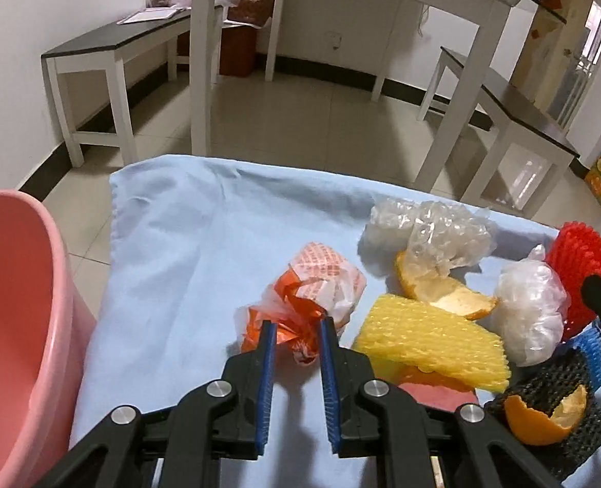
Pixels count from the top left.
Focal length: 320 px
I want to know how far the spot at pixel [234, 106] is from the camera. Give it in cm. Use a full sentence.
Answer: The distance between the lens and the spot at pixel [234, 106] is 130.4 cm.
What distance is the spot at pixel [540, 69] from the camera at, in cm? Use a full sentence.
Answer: In this image, the depth of the spot at pixel [540, 69] is roughly 209.6 cm.
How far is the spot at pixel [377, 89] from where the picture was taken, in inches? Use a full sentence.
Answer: In this image, the depth of the spot at pixel [377, 89] is roughly 61.2 in.
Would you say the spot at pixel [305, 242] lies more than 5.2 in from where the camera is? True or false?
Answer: true
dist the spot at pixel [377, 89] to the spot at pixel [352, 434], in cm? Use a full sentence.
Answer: As the crow flies, the spot at pixel [377, 89] to the spot at pixel [352, 434] is 178.4 cm.
